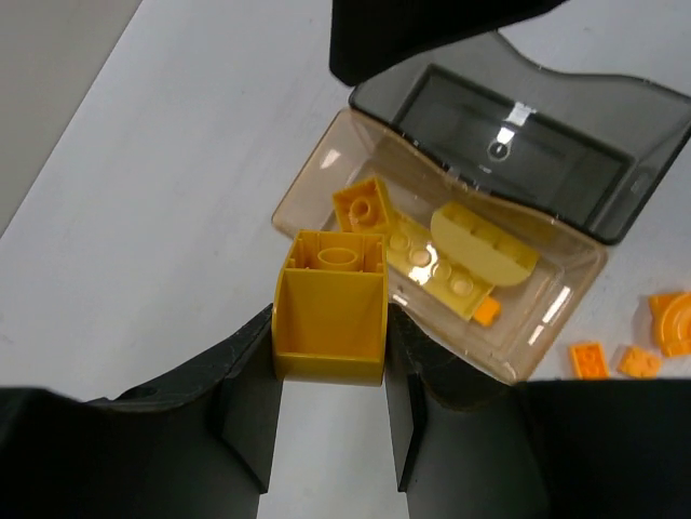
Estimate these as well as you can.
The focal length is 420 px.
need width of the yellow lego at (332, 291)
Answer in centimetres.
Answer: approx. 3.2 cm
